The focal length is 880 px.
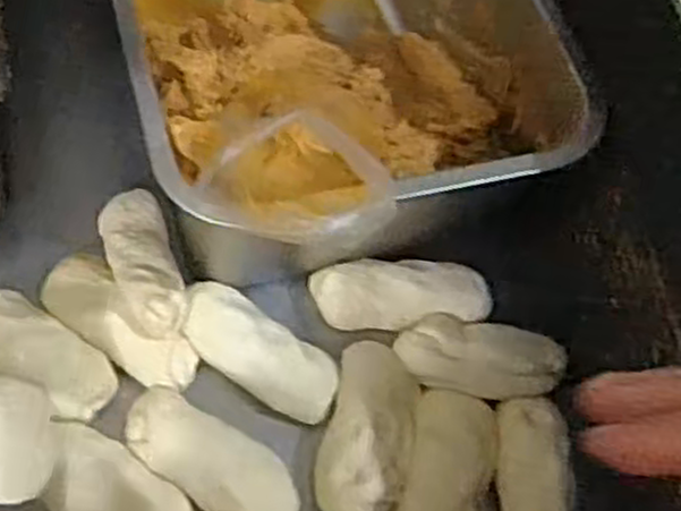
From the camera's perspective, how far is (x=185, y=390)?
0.561 metres

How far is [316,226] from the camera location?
44.0 cm

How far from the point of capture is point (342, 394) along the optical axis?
56.7 cm

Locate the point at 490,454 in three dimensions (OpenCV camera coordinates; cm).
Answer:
(8.4, 11.7, 56.2)

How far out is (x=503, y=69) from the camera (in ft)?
1.973

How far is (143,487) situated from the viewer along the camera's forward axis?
51.4 cm

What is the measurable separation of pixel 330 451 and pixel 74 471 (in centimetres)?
15.2

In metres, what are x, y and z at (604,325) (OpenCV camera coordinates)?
(0.149, 0.039, 0.553)

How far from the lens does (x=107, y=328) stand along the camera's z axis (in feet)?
1.779

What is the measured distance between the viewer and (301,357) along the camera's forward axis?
0.566 meters

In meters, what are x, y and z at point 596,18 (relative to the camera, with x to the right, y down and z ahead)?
(0.145, -0.139, 0.536)

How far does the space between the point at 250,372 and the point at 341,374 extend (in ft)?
0.192

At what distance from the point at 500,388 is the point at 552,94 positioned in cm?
18.1

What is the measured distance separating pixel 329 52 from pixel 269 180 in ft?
0.434

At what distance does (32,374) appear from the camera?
52.2cm

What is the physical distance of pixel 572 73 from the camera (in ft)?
1.760

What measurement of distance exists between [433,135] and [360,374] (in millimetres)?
156

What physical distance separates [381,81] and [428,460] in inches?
9.49
